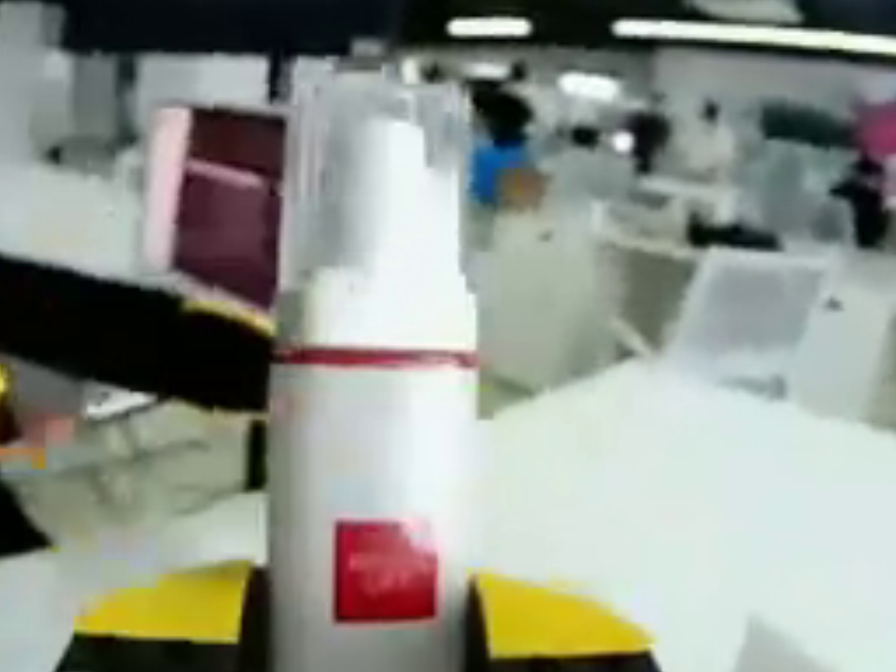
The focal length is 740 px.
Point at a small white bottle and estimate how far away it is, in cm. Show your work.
Location: (376, 414)
Endpoints: (271, 463), (474, 463)
Size in the image = 474 − 271 = 203 px
Actual size ≈ 2.9 cm
Distance from the camera = focal length × actual size ÷ size in the image = 740 × 2.9 ÷ 203 = 10.6 cm
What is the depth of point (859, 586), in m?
0.537
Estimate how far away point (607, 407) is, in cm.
100.3
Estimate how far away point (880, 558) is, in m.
0.577
